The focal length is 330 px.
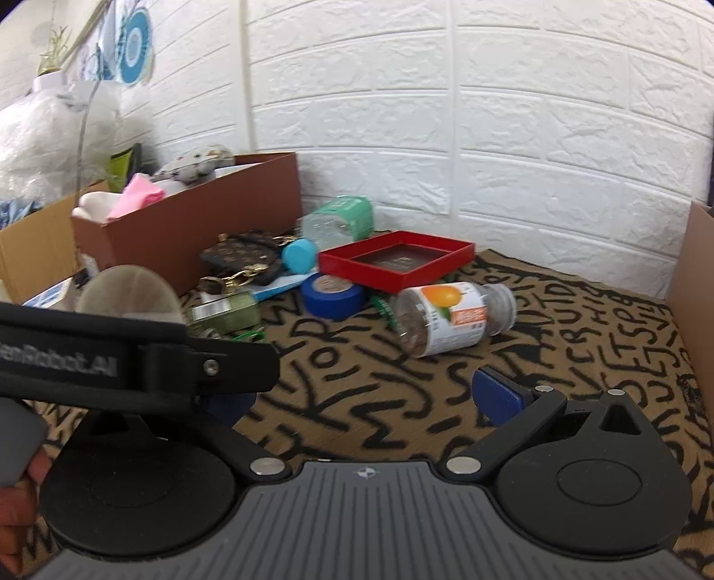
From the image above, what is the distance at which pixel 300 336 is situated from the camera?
255mm

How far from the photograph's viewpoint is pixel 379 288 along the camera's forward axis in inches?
10.62

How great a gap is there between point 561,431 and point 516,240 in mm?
326

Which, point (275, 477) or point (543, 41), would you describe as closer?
point (275, 477)

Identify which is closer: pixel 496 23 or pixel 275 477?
pixel 275 477

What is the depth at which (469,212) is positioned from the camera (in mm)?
382

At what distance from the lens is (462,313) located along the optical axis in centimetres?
21.0

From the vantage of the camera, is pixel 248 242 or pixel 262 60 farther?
pixel 262 60

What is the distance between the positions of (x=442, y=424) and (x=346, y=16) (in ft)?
1.499

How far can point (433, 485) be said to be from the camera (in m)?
0.052

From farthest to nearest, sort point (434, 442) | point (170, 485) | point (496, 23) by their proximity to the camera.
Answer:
point (496, 23)
point (434, 442)
point (170, 485)

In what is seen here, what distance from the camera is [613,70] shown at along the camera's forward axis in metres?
0.217

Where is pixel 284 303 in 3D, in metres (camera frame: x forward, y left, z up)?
(0.298, 0.075, -0.013)

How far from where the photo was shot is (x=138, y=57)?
0.540m

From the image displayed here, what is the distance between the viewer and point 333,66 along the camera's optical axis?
37.0cm

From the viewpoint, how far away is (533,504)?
0.139 ft

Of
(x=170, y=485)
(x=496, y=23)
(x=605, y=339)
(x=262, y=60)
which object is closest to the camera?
(x=170, y=485)

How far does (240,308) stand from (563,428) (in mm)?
241

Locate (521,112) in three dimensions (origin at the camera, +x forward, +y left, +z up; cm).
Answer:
(29.6, -16.6, 18.9)

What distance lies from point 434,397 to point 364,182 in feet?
1.048

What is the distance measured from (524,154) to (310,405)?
1.064 ft

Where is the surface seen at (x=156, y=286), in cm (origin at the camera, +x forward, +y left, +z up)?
(22.3, 16.2, 0.1)

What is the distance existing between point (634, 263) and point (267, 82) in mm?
559
